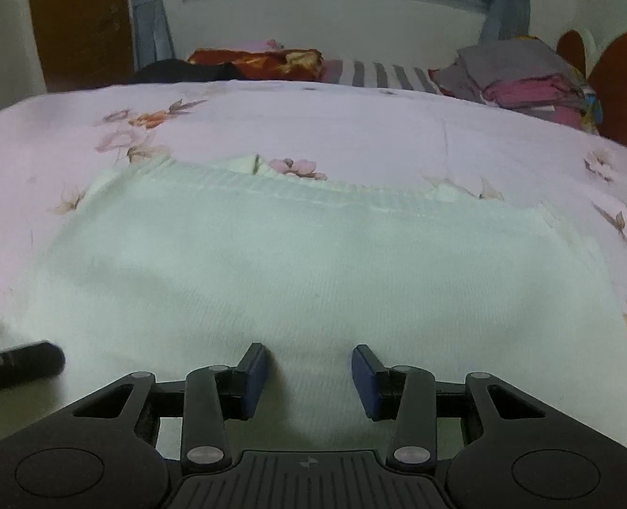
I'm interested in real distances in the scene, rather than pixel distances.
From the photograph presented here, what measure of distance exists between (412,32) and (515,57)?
0.592 meters

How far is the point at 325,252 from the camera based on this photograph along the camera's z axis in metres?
0.203

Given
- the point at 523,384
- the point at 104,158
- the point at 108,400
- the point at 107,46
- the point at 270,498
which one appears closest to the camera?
the point at 270,498

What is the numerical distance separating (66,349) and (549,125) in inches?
23.54

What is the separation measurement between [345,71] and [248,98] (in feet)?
4.146

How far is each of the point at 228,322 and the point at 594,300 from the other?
23.6 centimetres

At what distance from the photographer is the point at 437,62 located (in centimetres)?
159.2

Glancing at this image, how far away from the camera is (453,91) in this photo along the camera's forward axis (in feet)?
4.215

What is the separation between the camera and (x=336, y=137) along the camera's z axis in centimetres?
33.1

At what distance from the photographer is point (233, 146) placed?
0.314 meters

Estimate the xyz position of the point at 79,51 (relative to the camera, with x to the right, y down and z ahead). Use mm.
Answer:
(-1467, -1310, 1585)

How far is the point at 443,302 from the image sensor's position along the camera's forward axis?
18.1 cm

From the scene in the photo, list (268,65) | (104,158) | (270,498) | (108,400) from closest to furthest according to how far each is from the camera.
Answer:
(270,498)
(108,400)
(104,158)
(268,65)

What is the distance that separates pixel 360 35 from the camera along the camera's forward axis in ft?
5.120

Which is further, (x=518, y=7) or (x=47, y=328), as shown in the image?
(x=518, y=7)

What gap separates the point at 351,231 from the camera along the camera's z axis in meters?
0.217

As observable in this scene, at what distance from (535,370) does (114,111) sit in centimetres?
51.1

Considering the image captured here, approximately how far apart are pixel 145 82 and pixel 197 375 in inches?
45.61

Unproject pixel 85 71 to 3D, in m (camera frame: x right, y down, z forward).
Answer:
(-1.454, -1.196, 1.686)

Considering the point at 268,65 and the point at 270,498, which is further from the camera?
the point at 268,65

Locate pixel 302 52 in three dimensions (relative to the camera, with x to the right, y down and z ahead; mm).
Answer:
(-42, -812, 1242)

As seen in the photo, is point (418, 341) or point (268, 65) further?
point (268, 65)

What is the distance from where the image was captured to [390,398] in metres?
0.094
